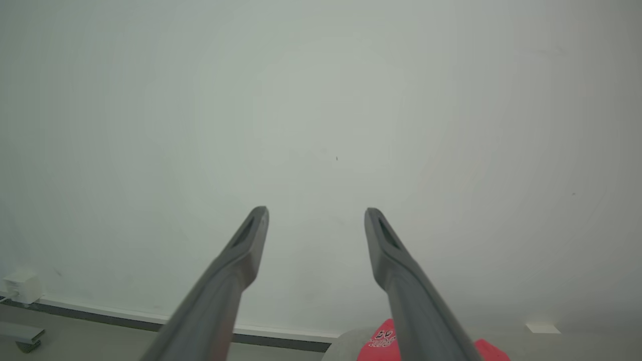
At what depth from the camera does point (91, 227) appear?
2.206 feet

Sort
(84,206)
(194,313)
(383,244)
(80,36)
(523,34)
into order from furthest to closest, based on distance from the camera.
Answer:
(84,206), (80,36), (523,34), (383,244), (194,313)

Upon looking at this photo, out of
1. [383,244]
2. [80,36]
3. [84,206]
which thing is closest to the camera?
[383,244]

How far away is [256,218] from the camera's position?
99 mm

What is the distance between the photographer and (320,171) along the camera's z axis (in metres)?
0.556

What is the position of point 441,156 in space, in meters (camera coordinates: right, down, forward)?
(0.256, -0.093, 0.516)

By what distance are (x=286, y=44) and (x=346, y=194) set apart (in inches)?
13.18

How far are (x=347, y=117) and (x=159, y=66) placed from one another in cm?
42.5

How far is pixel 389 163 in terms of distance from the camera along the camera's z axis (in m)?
0.533

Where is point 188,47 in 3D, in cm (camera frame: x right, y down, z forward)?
(-27.5, -32.1, 50.5)

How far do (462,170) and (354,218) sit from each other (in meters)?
0.254

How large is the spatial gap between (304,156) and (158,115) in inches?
13.84

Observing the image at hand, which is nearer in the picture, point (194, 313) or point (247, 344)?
point (194, 313)

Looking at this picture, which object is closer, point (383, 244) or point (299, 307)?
point (383, 244)

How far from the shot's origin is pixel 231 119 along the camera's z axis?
54.2cm

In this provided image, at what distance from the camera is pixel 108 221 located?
65.9 cm

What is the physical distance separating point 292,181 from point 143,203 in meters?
0.403

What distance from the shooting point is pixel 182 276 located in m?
0.688

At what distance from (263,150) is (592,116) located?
0.677 m

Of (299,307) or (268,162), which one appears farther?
(299,307)

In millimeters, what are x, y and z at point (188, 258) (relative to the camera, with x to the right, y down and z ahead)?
(-361, 161, 668)

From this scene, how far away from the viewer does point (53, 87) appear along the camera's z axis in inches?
22.11

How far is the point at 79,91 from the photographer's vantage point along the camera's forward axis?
55.7 centimetres
